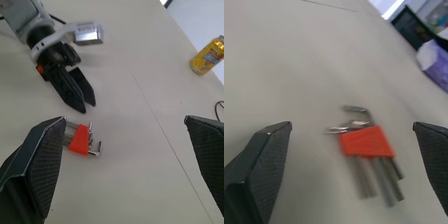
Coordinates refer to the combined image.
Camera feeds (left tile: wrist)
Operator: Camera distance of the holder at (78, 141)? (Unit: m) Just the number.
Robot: 0.275
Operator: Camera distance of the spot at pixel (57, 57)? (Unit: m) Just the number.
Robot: 0.273
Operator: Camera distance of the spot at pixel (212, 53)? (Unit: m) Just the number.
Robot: 0.558
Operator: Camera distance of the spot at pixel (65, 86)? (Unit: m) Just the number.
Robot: 0.285
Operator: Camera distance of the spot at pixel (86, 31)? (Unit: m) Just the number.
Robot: 0.290
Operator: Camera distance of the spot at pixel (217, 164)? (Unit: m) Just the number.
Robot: 0.076
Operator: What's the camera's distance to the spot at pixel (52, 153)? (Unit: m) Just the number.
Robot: 0.078
